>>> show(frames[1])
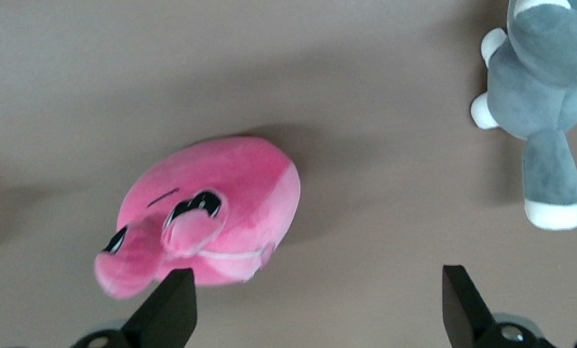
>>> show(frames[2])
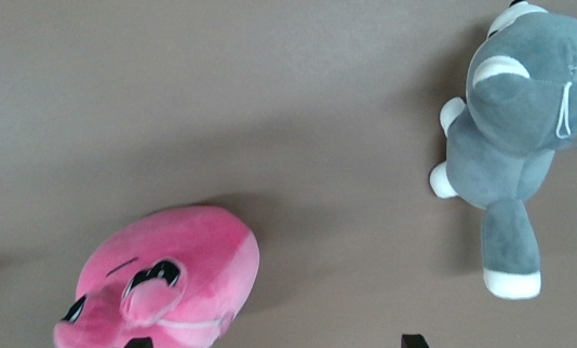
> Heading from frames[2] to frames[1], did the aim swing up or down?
down
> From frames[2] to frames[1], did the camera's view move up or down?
down
